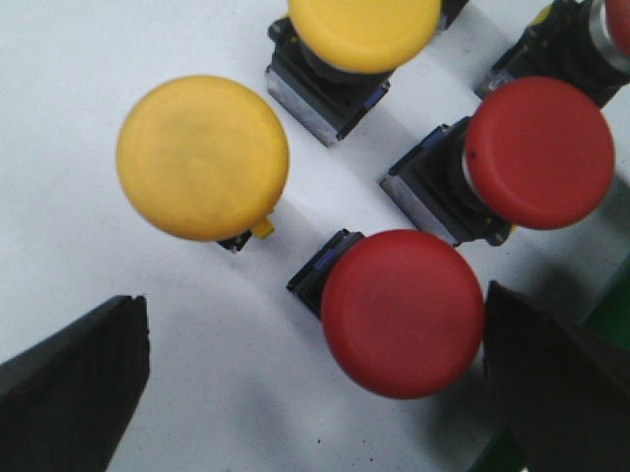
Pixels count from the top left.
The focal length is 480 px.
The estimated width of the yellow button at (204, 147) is 3.7 centimeters.
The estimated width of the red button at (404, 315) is 3.7 centimeters.
